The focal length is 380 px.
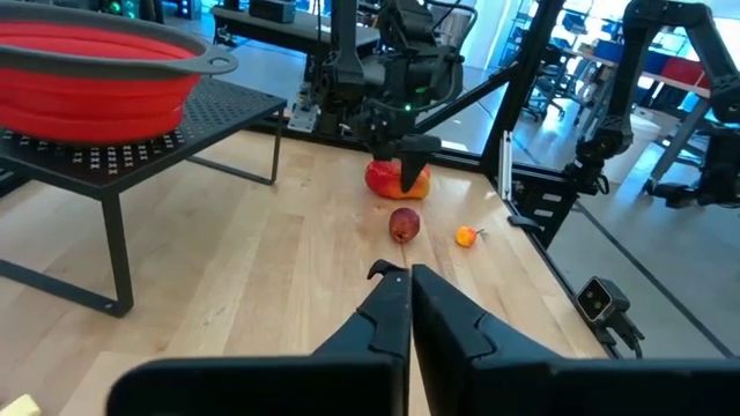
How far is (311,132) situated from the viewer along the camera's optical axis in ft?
2.523

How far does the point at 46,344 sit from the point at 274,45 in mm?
1087

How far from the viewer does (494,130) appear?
78.7 cm

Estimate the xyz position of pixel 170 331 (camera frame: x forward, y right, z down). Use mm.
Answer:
(331, -180, 106)

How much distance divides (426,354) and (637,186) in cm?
437.5

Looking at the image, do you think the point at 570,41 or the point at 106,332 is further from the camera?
the point at 570,41

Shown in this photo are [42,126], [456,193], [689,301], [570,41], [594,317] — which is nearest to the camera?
[42,126]

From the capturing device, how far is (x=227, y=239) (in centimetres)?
45.6

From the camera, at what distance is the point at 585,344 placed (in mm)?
431

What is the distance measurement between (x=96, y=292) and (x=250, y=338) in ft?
0.502

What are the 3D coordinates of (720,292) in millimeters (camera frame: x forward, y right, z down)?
(2239, 2103, 489)

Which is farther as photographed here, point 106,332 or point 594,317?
point 594,317

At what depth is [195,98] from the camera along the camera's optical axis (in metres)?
0.457

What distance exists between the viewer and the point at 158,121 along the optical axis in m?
0.319

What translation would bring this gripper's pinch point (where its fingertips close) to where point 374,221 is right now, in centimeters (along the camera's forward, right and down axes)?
(45.6, -0.8, -0.5)

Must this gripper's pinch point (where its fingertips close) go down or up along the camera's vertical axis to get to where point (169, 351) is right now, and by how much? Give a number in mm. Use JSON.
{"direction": "down", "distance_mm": 99}

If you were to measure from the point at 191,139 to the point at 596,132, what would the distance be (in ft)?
2.695

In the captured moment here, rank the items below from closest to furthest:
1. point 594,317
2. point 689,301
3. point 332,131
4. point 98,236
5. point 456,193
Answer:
point 98,236 → point 594,317 → point 456,193 → point 332,131 → point 689,301

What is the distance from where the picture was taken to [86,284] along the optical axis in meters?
0.354

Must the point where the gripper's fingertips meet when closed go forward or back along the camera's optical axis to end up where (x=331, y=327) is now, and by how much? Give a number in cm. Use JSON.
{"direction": "forward", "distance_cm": 26.5}

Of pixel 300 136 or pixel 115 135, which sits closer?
pixel 115 135

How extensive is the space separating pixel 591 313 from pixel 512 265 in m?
0.117

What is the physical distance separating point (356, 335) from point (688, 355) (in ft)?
7.548

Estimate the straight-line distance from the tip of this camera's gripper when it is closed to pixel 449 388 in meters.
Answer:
0.043

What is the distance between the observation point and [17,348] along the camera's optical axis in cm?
29.0

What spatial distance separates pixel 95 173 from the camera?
27.7 centimetres

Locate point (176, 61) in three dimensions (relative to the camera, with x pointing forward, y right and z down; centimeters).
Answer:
(28.1, -14.9, -11.4)
